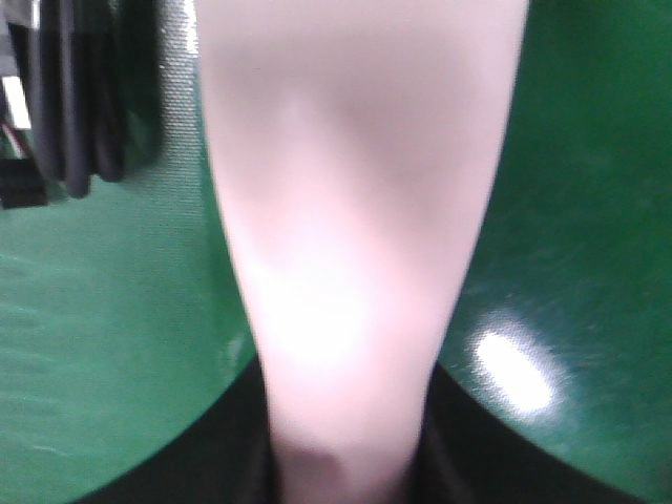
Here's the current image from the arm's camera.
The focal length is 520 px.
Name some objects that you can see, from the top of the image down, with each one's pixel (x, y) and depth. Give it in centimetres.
1. black cable: [43, 56], 12.7 cm
2. black cable: [77, 121], 13.3 cm
3. black cable: [108, 133], 13.9 cm

